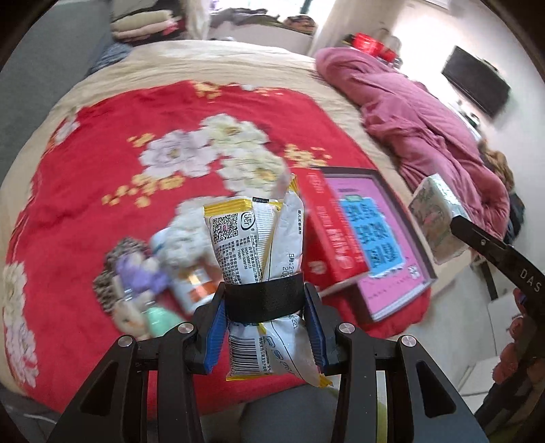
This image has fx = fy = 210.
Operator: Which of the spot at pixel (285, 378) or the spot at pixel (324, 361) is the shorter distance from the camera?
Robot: the spot at pixel (324, 361)
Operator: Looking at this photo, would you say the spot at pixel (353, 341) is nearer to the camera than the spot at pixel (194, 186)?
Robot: yep
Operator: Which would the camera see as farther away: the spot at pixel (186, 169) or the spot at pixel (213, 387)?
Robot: the spot at pixel (186, 169)
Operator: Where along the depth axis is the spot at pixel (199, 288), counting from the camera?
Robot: 225 mm
